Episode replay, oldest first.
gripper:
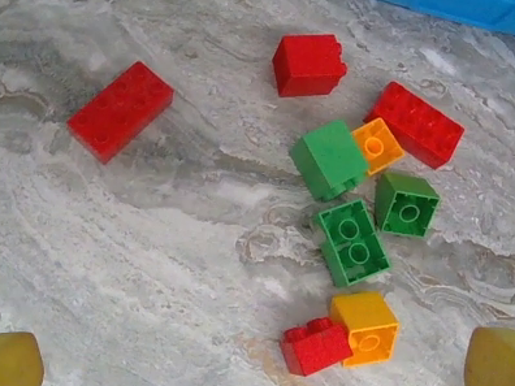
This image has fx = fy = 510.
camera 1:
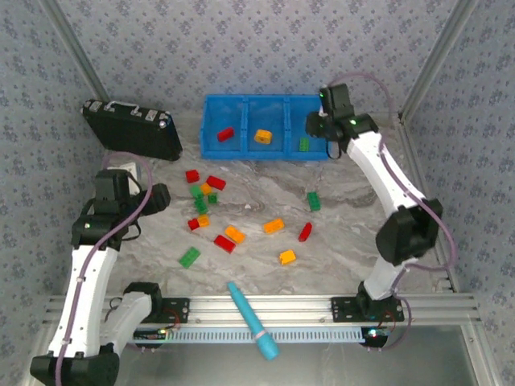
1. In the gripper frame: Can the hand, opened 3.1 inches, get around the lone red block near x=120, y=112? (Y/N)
Y
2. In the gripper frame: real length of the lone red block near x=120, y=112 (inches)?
2.5 inches
